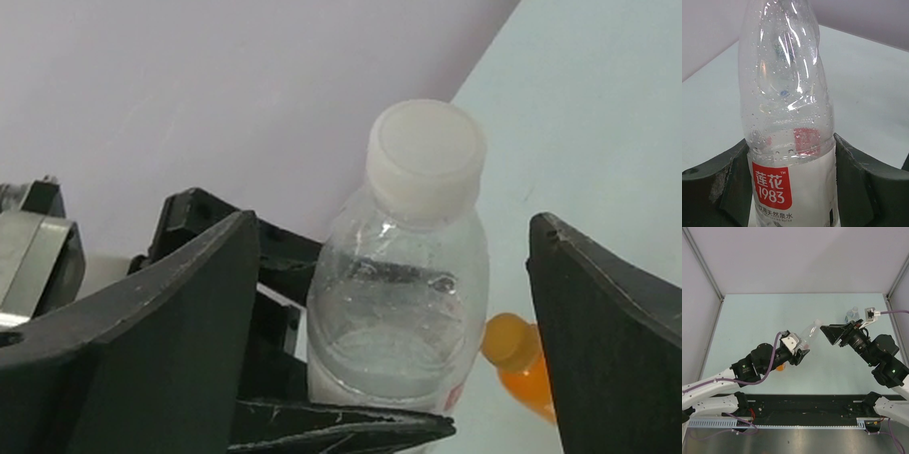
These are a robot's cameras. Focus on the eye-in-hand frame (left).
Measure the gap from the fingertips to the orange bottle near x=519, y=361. 13.5 in
